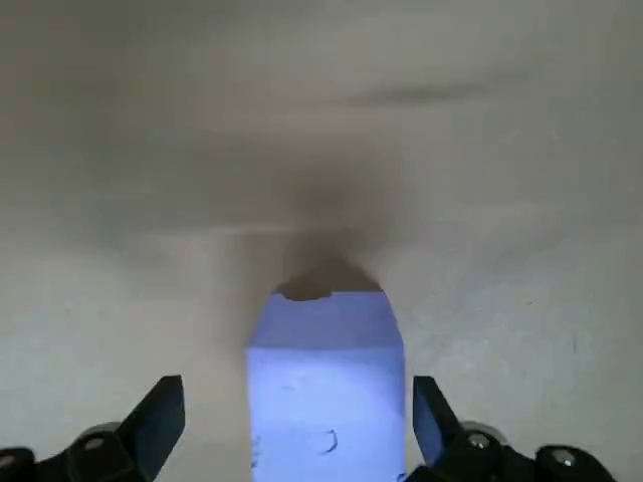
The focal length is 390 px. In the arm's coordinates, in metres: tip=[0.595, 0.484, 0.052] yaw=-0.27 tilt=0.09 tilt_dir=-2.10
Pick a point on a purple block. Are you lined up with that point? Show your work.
Purple block: pixel (324, 383)
Spot straight below the gripper: (301, 378)
Error right in the image: about 0.010 m
Error up in the image: about 0.009 m
Image right, in the arm's axes = (cos(yaw), sin(yaw)) = (cos(-0.27), sin(-0.27)) = (0.964, -0.267)
Image up, in the arm's axes = (-sin(yaw), cos(yaw)) = (0.267, 0.964)
Move = error right * image right + error up * image up = 0.010 * (0.964, -0.267) + 0.009 * (0.267, 0.964) = (0.012, 0.006) m
Goal = tip + move = (0.595, 0.484) + (0.012, 0.006) = (0.607, 0.490) m
Length of the move = sqrt(0.012^2 + 0.006^2) = 0.013 m
Lined up (within 0.02 m)? 0.013 < 0.02, so yes
